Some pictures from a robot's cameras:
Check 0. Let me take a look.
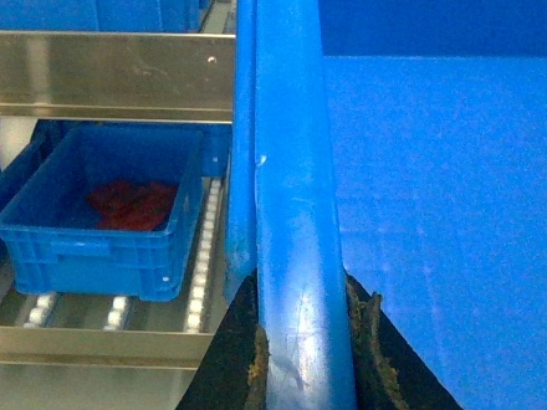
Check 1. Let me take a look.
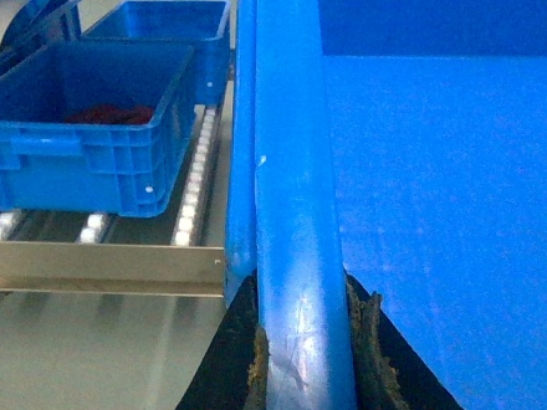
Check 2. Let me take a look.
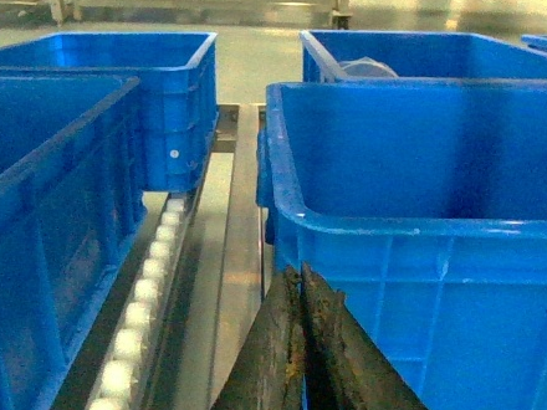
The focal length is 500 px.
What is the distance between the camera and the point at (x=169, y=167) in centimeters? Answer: Approximately 63.1 centimetres.
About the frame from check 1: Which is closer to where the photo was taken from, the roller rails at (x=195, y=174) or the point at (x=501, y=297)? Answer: The point at (x=501, y=297) is the nearer one.
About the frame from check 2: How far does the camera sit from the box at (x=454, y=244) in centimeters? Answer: It's roughly 23.7 centimetres from the lens.
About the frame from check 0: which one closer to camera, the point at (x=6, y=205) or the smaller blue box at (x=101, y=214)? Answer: That's the point at (x=6, y=205).
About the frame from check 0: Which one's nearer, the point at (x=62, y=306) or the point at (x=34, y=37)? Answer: That would be the point at (x=34, y=37).
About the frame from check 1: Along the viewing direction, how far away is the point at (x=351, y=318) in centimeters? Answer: I'd estimate 8.1 centimetres.
